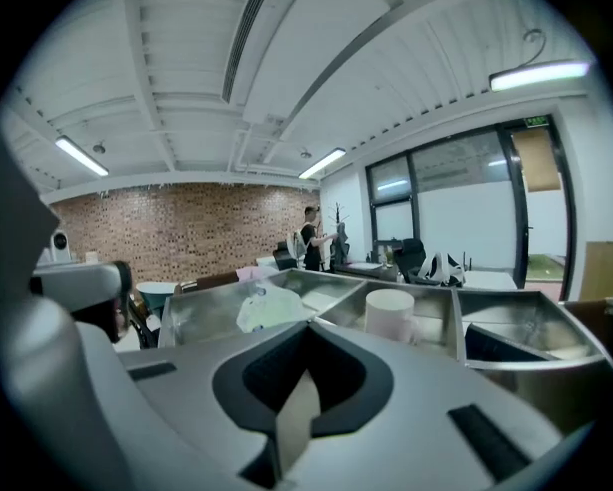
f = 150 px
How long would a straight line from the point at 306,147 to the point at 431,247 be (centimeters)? Approx. 302 centimeters.
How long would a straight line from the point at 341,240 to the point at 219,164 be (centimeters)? Approx. 311 centimeters.
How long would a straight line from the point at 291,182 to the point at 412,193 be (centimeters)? Approx. 273 centimeters.
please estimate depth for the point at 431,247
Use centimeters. Approx. 222 centimeters.
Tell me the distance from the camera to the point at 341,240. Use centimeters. Approx. 239 centimeters.
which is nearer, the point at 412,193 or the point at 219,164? The point at 412,193.
